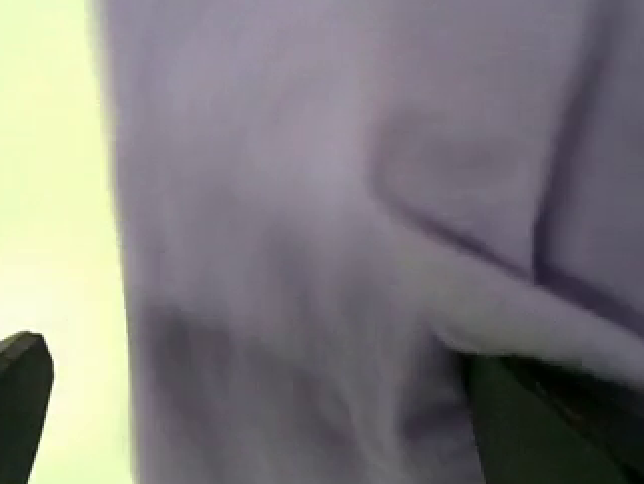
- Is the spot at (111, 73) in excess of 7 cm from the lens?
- yep
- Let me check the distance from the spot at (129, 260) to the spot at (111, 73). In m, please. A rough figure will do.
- 0.04 m
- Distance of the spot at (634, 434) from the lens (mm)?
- 96 mm
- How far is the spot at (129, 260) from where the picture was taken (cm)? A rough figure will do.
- 18 cm
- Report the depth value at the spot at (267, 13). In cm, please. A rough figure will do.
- 15 cm
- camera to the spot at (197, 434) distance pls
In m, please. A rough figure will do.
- 0.19 m
